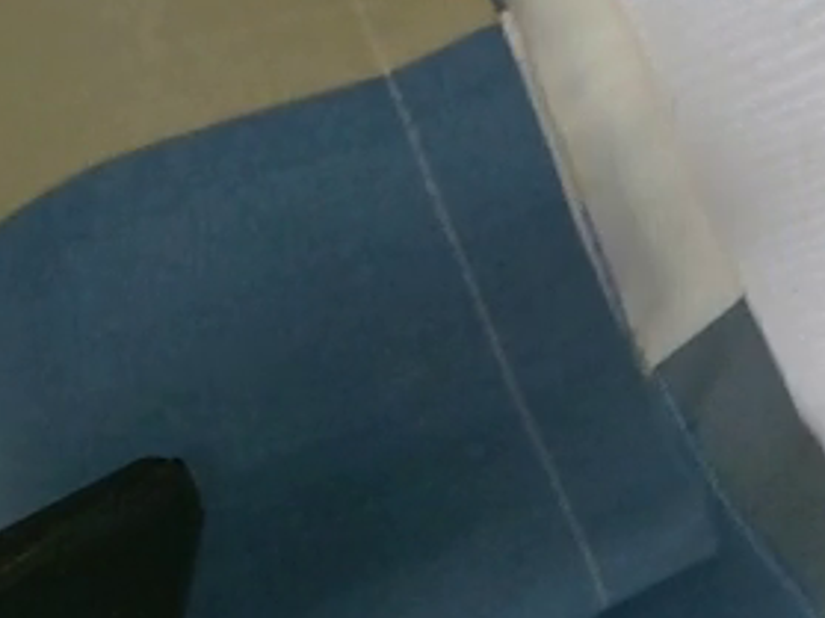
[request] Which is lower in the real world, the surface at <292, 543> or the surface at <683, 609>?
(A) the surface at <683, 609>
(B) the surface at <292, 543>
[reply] (A)
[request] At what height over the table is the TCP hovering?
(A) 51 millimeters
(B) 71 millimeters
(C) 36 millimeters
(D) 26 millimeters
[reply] (B)
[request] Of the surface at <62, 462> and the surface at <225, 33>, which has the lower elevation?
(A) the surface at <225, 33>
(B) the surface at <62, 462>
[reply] (A)
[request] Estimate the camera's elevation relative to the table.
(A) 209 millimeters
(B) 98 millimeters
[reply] (A)
